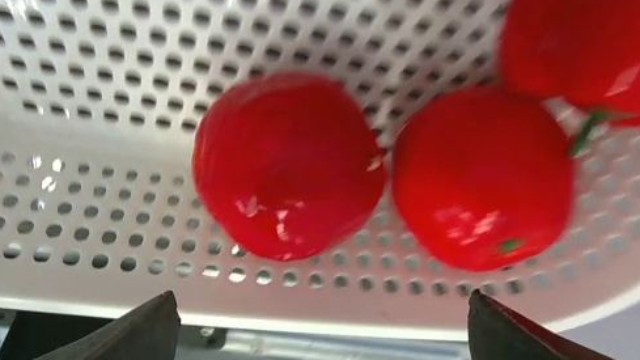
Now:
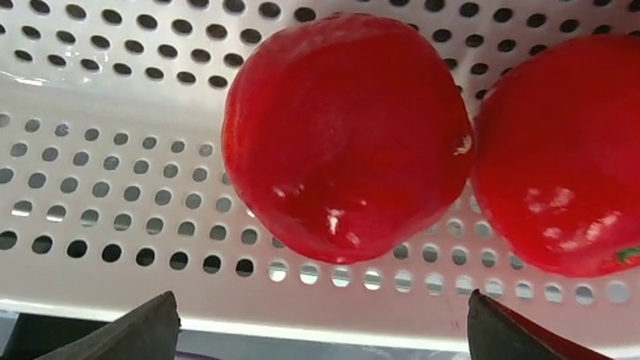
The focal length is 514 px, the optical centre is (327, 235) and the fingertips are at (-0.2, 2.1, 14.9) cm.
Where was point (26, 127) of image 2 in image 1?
[29, 162]
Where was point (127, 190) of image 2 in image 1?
[113, 212]
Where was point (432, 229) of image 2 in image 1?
[363, 238]
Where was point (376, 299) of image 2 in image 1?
[320, 296]
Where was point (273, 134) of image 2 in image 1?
[231, 157]
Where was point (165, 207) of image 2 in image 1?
[145, 225]
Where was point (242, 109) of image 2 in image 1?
[208, 139]
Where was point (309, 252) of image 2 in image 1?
[262, 251]
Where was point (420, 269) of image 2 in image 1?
[357, 271]
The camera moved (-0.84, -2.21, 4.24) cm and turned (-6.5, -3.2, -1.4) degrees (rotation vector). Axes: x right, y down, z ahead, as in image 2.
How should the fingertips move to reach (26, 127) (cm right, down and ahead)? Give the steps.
In image 1: (29, 162)
Lens distortion: small
Corrected for the turn = (29, 162) rotated by (6.5, 3.2, 1.4) degrees = (62, 97)
Disparity in x = 62 - 26 = 36 px
Pixels from centre = 62 - 327 = -265 px
Depth = (focal length × move right - pixels from centre × move ahead) / disparity = (514 × (-0.84) - (-265) × 4.24) / 36 = (-431.76 - (-1123.6)) / 36 = 691.84 / 36 = 19.2 cm
Right of the camera = (x - centre x) × depth / focal length = (26 - 327) × 19.2 / 514 = -11.2 cm
Down from the camera = (y - centre y) × depth / focal length = (127 - 235) × 19.2 / 514 = -4.0 cm
Offset = (right, down, depth) - fingertips = (-11.2, -4.0, 19.2) - (-0.2, 2.1, 14.9) = (-11.0, -6.1, 4.3) cm
Between the fingers? no
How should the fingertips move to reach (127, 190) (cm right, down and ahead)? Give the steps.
In image 1: (113, 212)
Lens distortion: small
Corrected for the turn = (113, 212) rotated by (6.5, 3.2, 1.4) degrees = (145, 149)
Disparity in y = 149 - 190 = -41 px
Pixels from centre = 149 - 235 = -86 px
Depth = (focal length × move down - pixels from centre × move ahead) / disparity = (514 × (-2.21) - (-86) × 4.24) / (-41) = (-1135.94 - (-364.64)) / (-41) = -771.3 / (-41) = 18.8 cm
Right of the camera = (x - centre x) × depth / focal length = (127 - 327) × 18.8 / 514 = -7.3 cm
Down from the camera = (y - centre y) × depth / focal length = (190 - 235) × 18.8 / 514 = -1.6 cm
Offset = (right, down, depth) - fingertips = (-7.3, -1.6, 18.8) - (-0.2, 2.1, 14.9) = (-7.1, -3.7, 3.9) cm
Between the fingers? no
